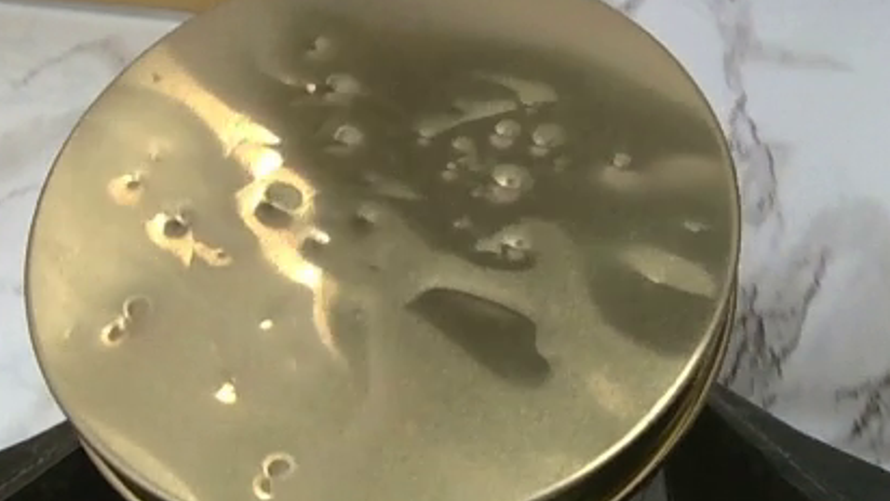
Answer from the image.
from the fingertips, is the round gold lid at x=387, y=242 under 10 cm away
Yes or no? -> Yes
